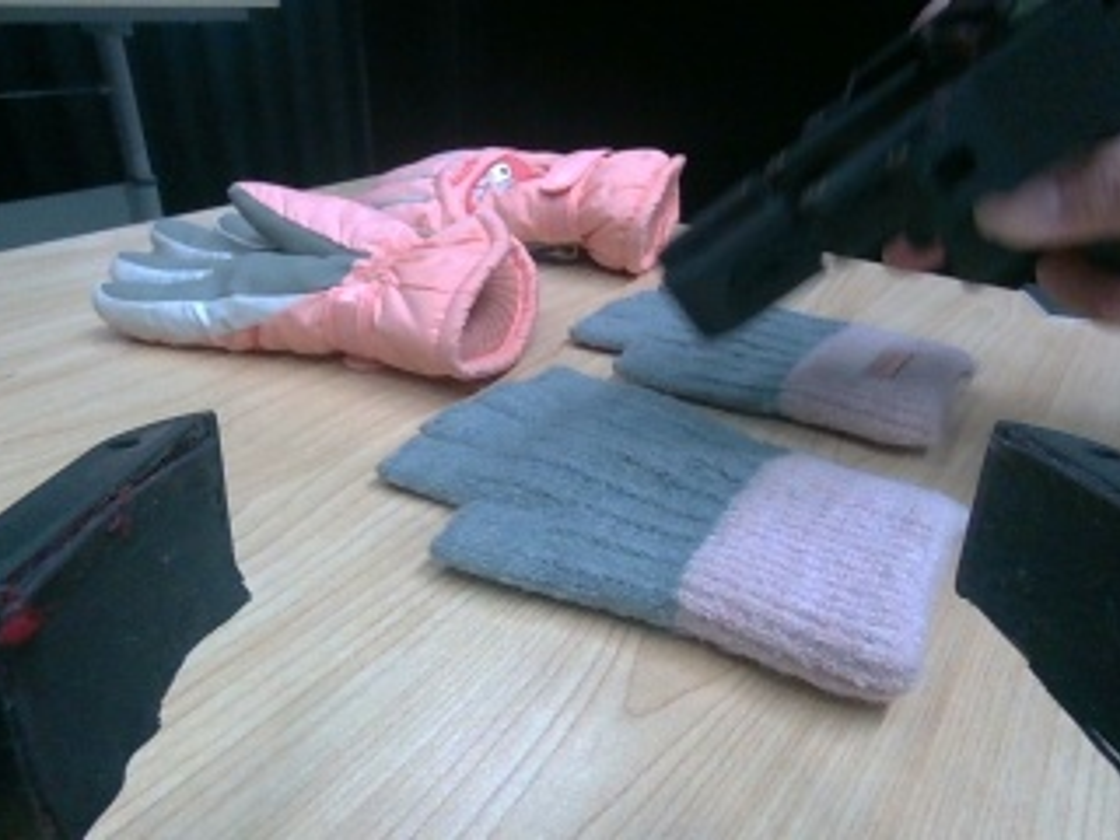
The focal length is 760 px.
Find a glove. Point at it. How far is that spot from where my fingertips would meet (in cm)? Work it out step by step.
Where the fingertips would meet: at (593, 464), depth ≈ 11.2 cm
Glove: at (635, 516), depth ≈ 20.2 cm
Ahead = object depth - fingertip depth = 20.2 - 11.2 = 9.0 cm
Right of the fingertips ≈ 2.0 cm
Down from the fingertips ≈ 1.9 cm
Straight-line distance = √(ahead² + right² + down²) = √(9.0² + 2.0² + 1.9²) = 9.4 cm
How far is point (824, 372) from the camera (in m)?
0.283
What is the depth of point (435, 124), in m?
1.340
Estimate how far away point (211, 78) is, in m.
1.894
